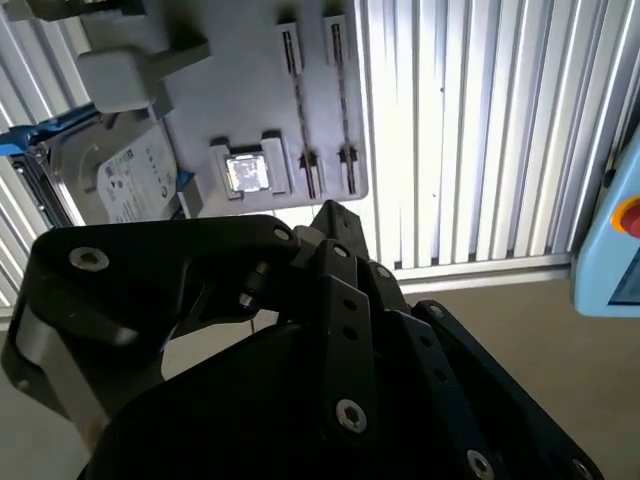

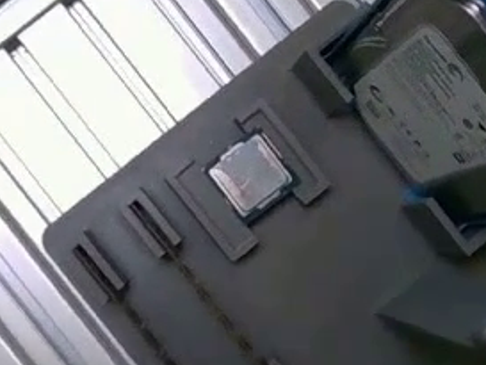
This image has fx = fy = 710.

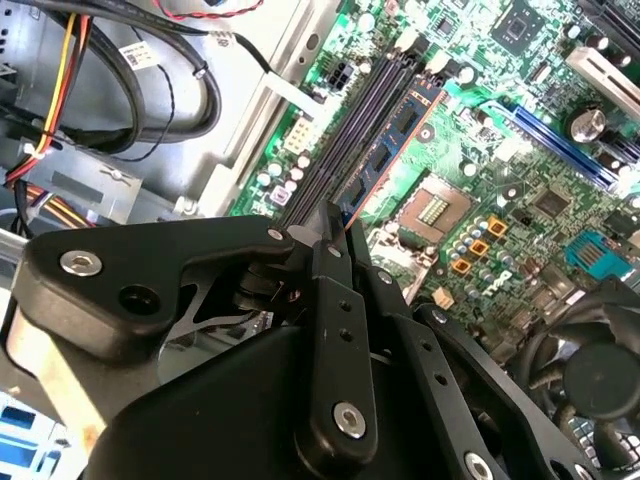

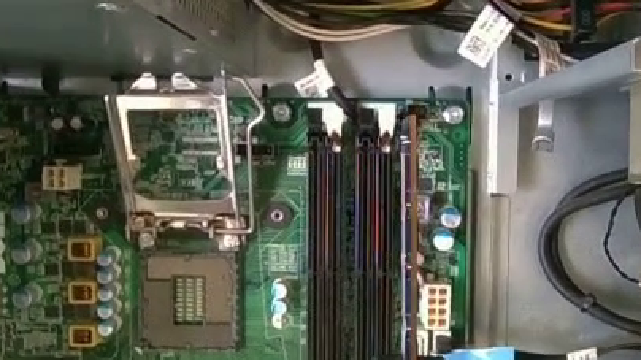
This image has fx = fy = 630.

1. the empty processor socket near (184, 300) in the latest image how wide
Around 4.0 cm, I'd say.
